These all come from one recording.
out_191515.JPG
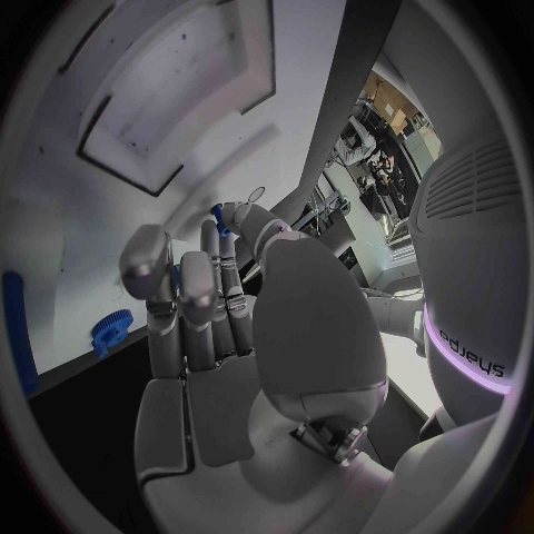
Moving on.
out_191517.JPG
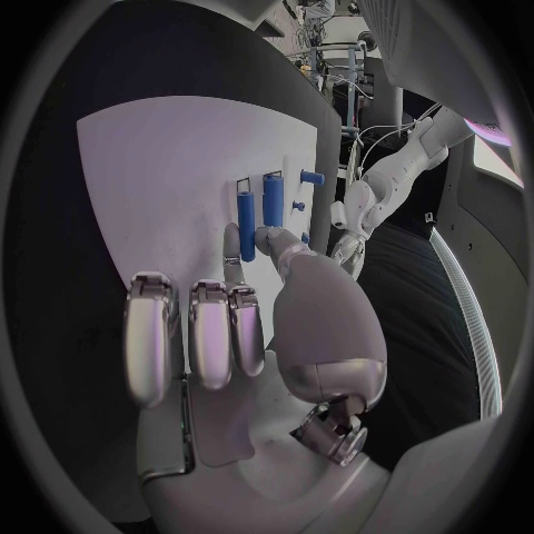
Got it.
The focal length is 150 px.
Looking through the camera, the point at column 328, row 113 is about 329 millimeters away.
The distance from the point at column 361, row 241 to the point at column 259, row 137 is 329 millimeters.
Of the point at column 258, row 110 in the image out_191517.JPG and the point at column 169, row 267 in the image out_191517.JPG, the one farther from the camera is the point at column 258, row 110 in the image out_191517.JPG.
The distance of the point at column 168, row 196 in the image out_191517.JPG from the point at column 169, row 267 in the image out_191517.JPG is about 46 millimeters.
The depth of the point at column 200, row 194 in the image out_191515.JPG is 99 millimeters.
